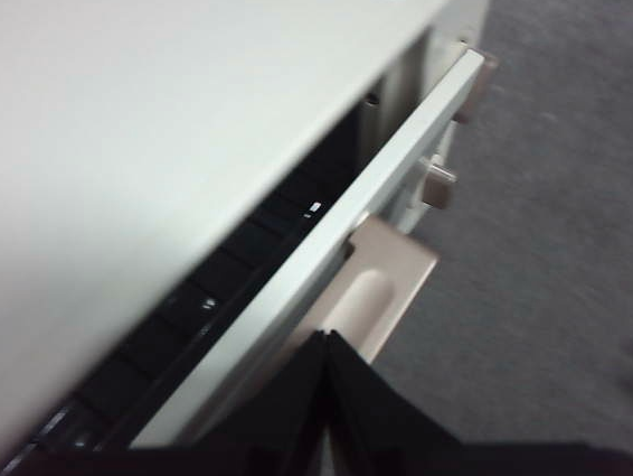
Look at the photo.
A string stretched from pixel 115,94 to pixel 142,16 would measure 1.7 inches.
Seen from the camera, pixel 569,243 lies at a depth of 14.5 inches.
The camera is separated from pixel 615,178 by 15.8 inches.
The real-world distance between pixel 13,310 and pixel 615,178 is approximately 16.5 inches.
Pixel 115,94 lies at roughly 6.6 inches from the camera.
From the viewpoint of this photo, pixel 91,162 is 5.9 inches away.
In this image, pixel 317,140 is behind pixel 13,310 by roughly 1.4 inches.
